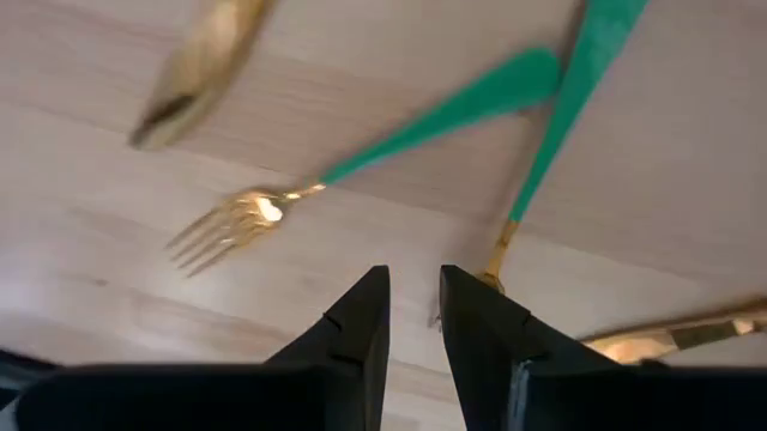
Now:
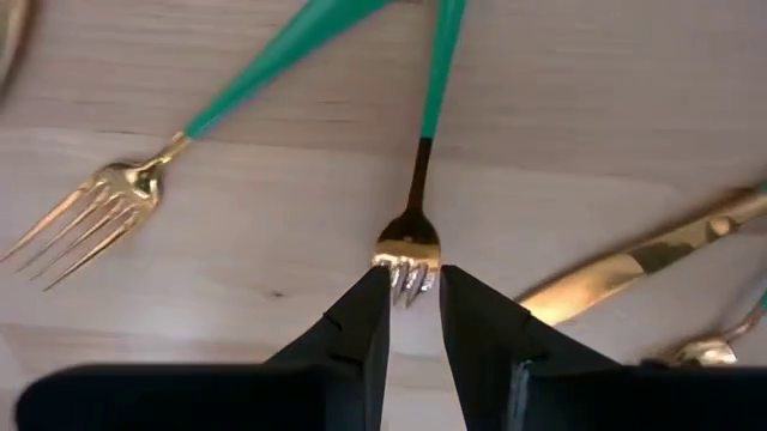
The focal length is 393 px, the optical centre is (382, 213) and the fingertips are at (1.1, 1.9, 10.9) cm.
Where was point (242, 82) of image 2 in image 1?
[375, 152]
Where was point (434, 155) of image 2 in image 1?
[519, 230]
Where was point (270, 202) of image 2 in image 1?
[370, 240]
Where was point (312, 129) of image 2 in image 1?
[419, 193]
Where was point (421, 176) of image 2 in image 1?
[503, 244]
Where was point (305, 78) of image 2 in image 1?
[423, 155]
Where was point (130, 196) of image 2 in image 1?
[257, 216]
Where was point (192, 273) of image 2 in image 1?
[291, 281]
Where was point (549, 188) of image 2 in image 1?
[606, 269]
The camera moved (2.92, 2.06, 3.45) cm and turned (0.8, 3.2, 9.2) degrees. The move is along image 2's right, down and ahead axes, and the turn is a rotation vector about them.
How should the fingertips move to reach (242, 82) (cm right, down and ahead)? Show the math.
Match in image 1: (375, 152)
Lens distortion: small
With the camera's turn undone = (375, 152) rotated by (-0.8, -3.2, -9.2) degrees = (344, 161)
Disparity in x = 344 - 242 = 102 px
Pixels from centre = 344 - 382 = -38 px
Depth = (focal length * move right - pixels from centre * move ahead) / disparity = (393 * 2.92 - (-38) * 3.45) / 102 = (1147.56 - (-131.1)) / 102 = 1278.66 / 102 = 12.5 cm
Right of the camera = (x - centre x) * depth / focal length = (242 - 382) * 12.5 / 393 = -4.5 cm
Down from the camera = (y - centre y) * depth / focal length = (82 - 213) * 12.5 / 393 = -4.2 cm
From the fingertips = (right, down, depth) - fingertips = (-4.5, -4.2, 12.5) - (1.1, 1.9, 10.9) = (-5.6, -6.1, 1.6) cm
Would the fingertips close on that exact spot? no
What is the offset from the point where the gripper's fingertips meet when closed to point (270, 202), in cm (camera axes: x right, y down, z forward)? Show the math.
Match in image 1: (370, 240)
Lens distortion: small
With the camera's turn undone = (370, 240) rotated by (-0.8, -3.2, -9.2) degrees = (353, 249)
Disparity in x = 353 - 270 = 83 px
Pixels from centre = 353 - 382 = -29 px
Depth = (focal length * move right - pixels from centre * move ahead) / disparity = (393 * 2.92 - (-29) * 3.45) / 83 = (1147.56 - (-100.05)) / 83 = 1247.61 / 83 = 15.0 cm
Right of the camera = (x - centre x) * depth / focal length = (270 - 382) * 15.0 / 393 = -4.3 cm
Down from the camera = (y - centre y) * depth / focal length = (202 - 213) * 15.0 / 393 = -0.4 cm
From the fingertips = (right, down, depth) - fingertips = (-4.3, -0.4, 15.0) - (1.1, 1.9, 10.9) = (-5.4, -2.3, 4.1) cm
Would the fingertips close on that exact spot? no
